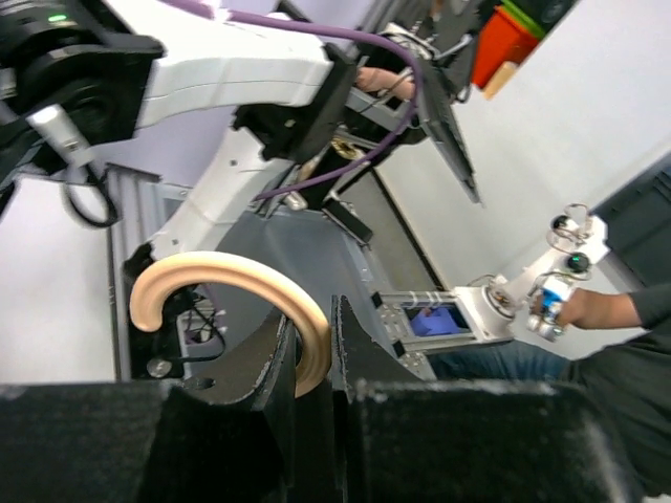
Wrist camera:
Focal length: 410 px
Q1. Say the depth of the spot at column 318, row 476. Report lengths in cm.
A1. The distance between the lens and the spot at column 318, row 476 is 52.9 centimeters.

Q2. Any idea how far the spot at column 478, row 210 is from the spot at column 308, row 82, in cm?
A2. As the crow flies, the spot at column 478, row 210 to the spot at column 308, row 82 is 228.5 centimeters.

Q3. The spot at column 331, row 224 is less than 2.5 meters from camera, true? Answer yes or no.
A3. Yes

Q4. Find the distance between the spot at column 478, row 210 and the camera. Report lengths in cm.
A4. The camera is separated from the spot at column 478, row 210 by 245.0 centimeters.

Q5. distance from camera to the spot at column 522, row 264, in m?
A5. The estimated depth of the spot at column 522, row 264 from the camera is 2.234 meters.

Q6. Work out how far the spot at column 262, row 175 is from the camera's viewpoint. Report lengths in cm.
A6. The camera sees the spot at column 262, row 175 at a depth of 42.5 centimeters.

